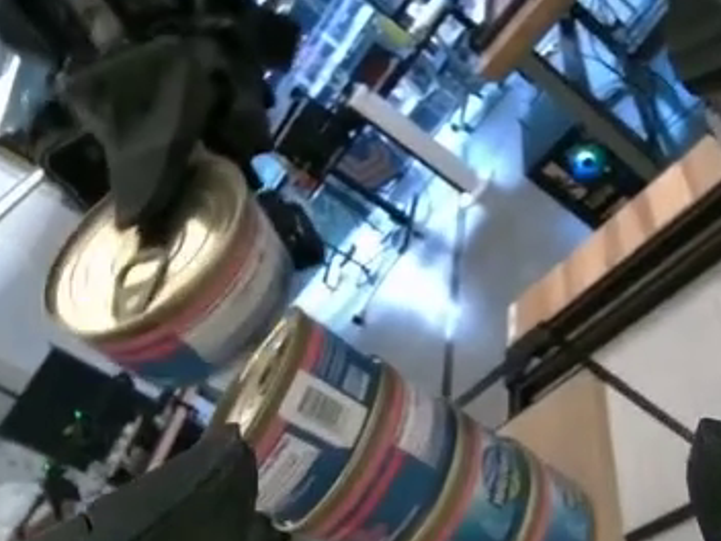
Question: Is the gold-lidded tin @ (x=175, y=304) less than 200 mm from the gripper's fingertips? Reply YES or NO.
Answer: YES

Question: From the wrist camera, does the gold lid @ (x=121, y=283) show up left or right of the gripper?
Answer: left

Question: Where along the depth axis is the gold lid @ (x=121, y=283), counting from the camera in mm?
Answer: 240 mm

